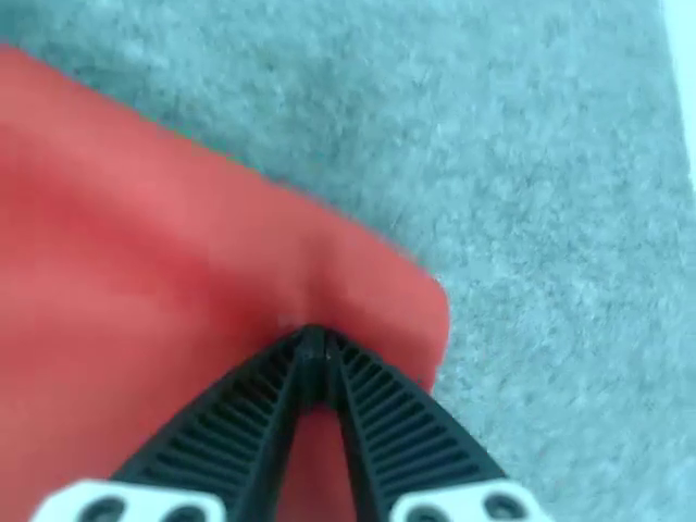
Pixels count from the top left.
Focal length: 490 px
If I'm looking through this camera, how far away is the spot at pixel x=475, y=248? Tell me briefly. About 19 centimeters.
what is distance of the spot at pixel x=387, y=156 to the camera
Tell me briefly. The camera is 18 centimeters from the spot at pixel x=387, y=156.
Could you tell me how far apart the spot at pixel x=301, y=85 and the spot at pixel x=199, y=120 really are? Tell me briefly. Straight line: 4 centimeters.
Need depth of the spot at pixel x=278, y=138 from the camera. Tell me briefly. Close to 16 centimeters.
For this image, determine the depth of the spot at pixel x=199, y=120. Tell me briefly. About 15 centimeters from the camera.
